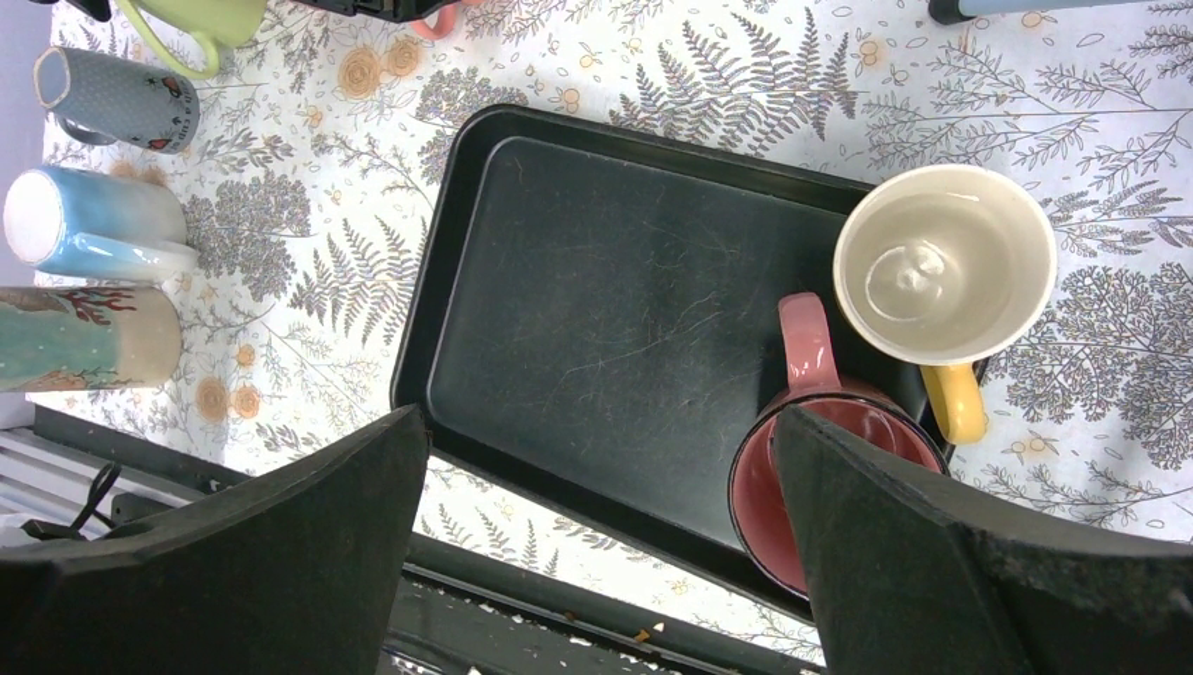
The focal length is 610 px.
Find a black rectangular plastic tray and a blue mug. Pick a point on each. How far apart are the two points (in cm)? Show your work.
Black rectangular plastic tray: at (623, 245), depth ≈ 39.3 cm
Blue mug: at (93, 224), depth ≈ 45.8 cm
Difference in the image plane ≈ 40.2 cm
Depth difference = 45.8 - 39.3 = 6.5 cm
Distance = sqrt(difference in the image plane^2 + depth difference^2) = sqrt(40.2^2 + 6.5^2) = 40.7 cm
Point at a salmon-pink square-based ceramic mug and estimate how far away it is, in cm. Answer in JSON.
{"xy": [847, 401], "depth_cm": 24.4}
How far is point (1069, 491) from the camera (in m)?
0.316
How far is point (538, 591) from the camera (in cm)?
42.9
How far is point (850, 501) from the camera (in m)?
0.103
